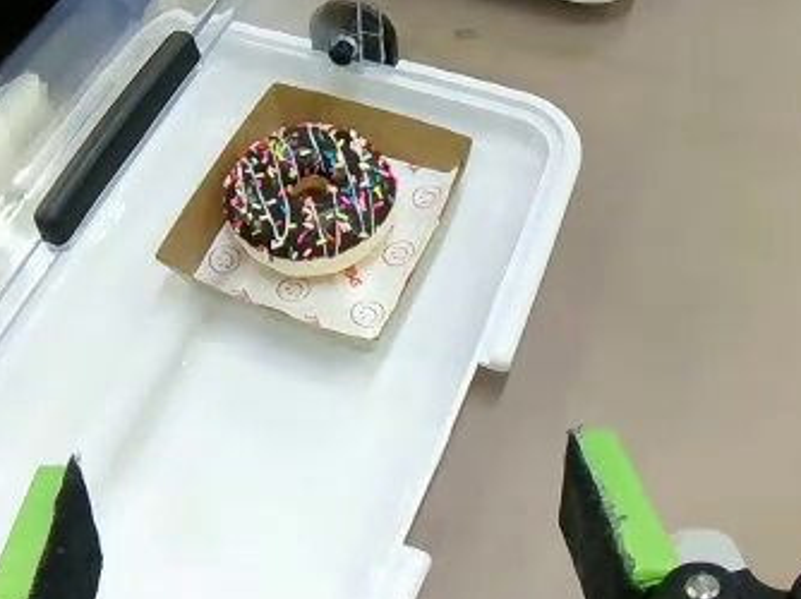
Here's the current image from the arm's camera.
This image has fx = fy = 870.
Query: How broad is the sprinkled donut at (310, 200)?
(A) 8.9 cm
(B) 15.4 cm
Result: (A)
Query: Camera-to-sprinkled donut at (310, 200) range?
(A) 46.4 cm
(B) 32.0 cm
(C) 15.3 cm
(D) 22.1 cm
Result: (A)
